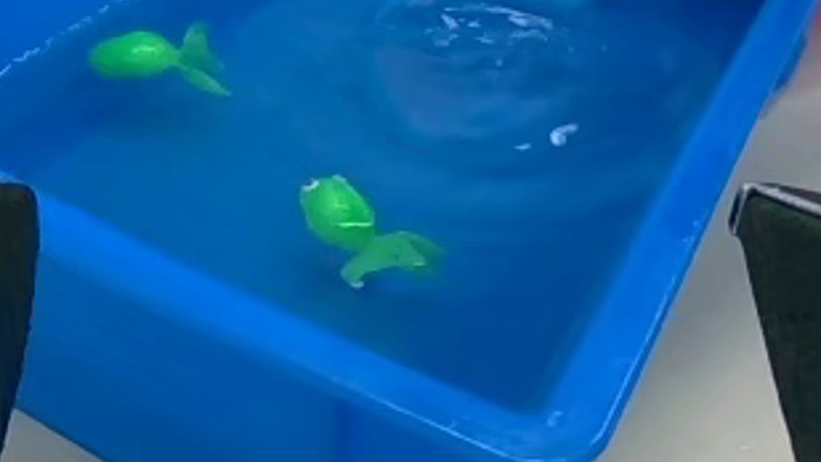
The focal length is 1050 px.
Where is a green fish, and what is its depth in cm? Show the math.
Pixel: (134, 57)
Edges: (91, 59), (216, 59)
Size in the image = 216 − 91 = 125 px
True size ≈ 3.6 cm
Depth = focal length × true size / size in the image = 1050 × 3.6 / 125 = 30.2 cm
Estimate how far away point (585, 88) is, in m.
0.306
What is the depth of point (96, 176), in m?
0.269
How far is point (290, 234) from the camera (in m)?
0.258
